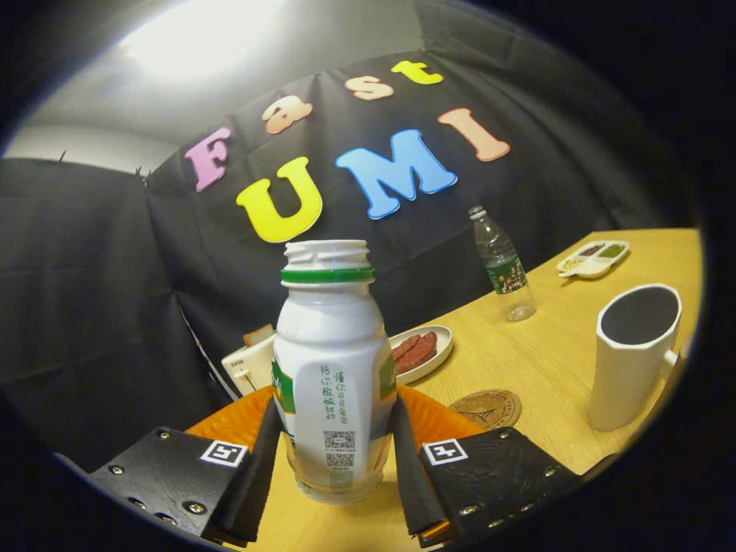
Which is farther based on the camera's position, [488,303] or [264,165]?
[264,165]

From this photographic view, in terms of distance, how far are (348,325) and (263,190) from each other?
2.711ft

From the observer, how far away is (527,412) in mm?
156

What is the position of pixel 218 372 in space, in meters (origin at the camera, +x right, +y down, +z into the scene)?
(-0.539, 0.407, 0.735)

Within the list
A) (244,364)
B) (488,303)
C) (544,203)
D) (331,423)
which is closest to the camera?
(331,423)

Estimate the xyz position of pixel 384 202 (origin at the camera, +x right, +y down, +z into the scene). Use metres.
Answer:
(0.053, -0.251, 0.716)

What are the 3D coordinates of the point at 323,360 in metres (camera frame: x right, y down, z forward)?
(-0.015, 0.035, 0.084)

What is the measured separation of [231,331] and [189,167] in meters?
0.819

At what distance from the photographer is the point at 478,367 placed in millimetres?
283

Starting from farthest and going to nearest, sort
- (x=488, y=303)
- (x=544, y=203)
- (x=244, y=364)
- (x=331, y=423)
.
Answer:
(x=544, y=203), (x=488, y=303), (x=244, y=364), (x=331, y=423)

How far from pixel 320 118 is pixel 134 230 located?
874mm

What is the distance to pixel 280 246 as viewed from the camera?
0.759 meters

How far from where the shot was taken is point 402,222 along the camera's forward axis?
0.713m

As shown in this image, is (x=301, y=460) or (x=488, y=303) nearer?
(x=301, y=460)

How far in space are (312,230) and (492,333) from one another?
1.960 feet

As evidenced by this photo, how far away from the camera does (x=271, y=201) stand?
0.753 m

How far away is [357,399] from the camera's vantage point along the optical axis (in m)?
0.084

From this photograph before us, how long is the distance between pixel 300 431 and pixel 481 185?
2.637 feet

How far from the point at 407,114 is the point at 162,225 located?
1.036 meters

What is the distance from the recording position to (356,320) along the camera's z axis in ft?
0.302

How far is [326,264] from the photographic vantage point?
0.301 feet

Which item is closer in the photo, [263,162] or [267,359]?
[267,359]

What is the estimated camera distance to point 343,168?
73.0 centimetres
